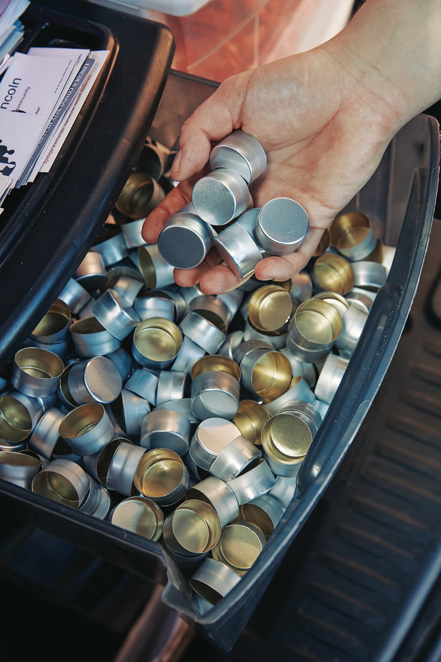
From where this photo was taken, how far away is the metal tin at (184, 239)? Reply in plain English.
Measured from the camera, the metal tin at (184, 239) is 455 mm away.
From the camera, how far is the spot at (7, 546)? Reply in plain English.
Relative to the camera, the spot at (7, 546) sits at a depth of 445 mm.
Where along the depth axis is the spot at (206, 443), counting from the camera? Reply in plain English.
The spot at (206, 443) is at a depth of 456 mm.
